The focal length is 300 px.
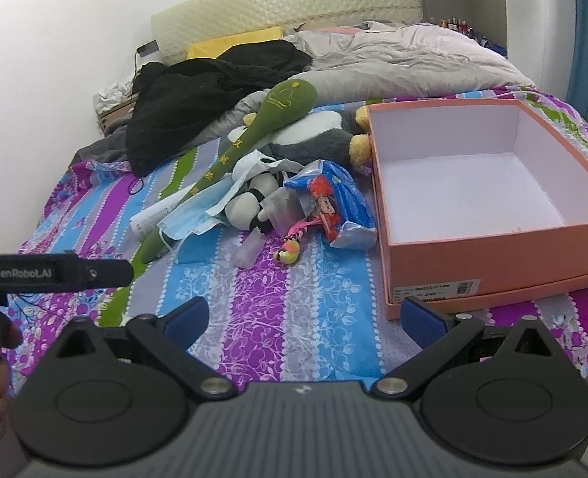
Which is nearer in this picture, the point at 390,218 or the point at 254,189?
the point at 390,218

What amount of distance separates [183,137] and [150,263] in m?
0.379

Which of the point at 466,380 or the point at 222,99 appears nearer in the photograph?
the point at 466,380

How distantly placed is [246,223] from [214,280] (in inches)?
3.94

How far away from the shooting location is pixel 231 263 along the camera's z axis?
440 mm

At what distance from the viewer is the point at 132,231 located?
1.796ft

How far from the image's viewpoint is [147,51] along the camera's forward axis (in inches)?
65.83

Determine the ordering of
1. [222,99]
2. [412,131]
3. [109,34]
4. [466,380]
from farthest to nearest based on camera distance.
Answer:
[109,34]
[222,99]
[412,131]
[466,380]

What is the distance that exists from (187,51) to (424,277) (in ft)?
6.556

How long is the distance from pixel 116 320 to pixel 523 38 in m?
2.324

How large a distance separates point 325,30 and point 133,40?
1.507 metres

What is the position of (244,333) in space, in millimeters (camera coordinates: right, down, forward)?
(-59, 112, 342)

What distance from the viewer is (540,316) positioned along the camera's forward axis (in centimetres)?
25.2

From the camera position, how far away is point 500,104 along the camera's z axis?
410 mm

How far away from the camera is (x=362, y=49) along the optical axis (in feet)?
3.037

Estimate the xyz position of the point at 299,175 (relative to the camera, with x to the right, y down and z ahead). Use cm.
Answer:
(0.8, -9.2, 43.0)

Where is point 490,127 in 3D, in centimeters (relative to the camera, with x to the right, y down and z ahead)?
(36.5, -20.6, 44.4)

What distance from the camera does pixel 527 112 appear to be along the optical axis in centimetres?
37.6

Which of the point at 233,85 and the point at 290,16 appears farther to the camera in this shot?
the point at 290,16

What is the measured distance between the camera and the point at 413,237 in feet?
1.282

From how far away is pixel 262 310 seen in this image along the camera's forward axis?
359mm

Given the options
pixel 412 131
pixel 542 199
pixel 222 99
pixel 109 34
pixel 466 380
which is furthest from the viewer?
pixel 109 34

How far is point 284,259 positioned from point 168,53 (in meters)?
1.992
